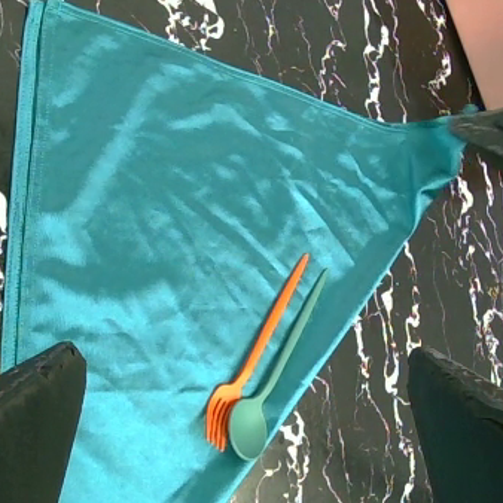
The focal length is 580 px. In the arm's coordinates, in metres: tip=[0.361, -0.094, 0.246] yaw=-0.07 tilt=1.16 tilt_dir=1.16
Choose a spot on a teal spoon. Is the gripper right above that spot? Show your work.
Teal spoon: at (246, 424)
Spot straight below the gripper: (2, 370)
Gap right in the image ≈ 0.171 m
Gap up in the image ≈ -0.034 m
Image right, in the arm's axes = (cos(yaw), sin(yaw)) = (cos(-0.07), sin(-0.07)) = (0.998, -0.070)
Image up, in the arm's axes = (-sin(yaw), cos(yaw)) = (0.070, 0.998)
Move = gap right × image right + gap up × image up = 0.171 × (0.998, -0.070) + (-0.034) × (0.070, 0.998) = (0.168, -0.046) m
Goal = tip + move = (0.361, -0.094) + (0.168, -0.046) = (0.529, -0.140) m
Length of the move = √(0.168² + (-0.046)²) = 0.174 m
Lined up (within 0.02 m)? 0.174 ≥ 0.02, so no
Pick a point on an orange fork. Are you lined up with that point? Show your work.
Orange fork: at (226, 395)
Spot straight below the gripper: (2, 370)
Gap right in the image ≈ 0.155 m
Gap up in the image ≈ -0.012 m
Image right, in the arm's axes = (cos(yaw), sin(yaw)) = (cos(-0.07), sin(-0.07)) = (0.998, -0.070)
Image up, in the arm's axes = (-sin(yaw), cos(yaw)) = (0.070, 0.998)
Move = gap right × image right + gap up × image up = 0.155 × (0.998, -0.070) + (-0.012) × (0.070, 0.998) = (0.154, -0.023) m
Goal = tip + move = (0.361, -0.094) + (0.154, -0.023) = (0.515, -0.117) m
Length of the move = √(0.154² + (-0.023)²) = 0.156 m
Lined up (within 0.02 m)? 0.156 ≥ 0.02, so no
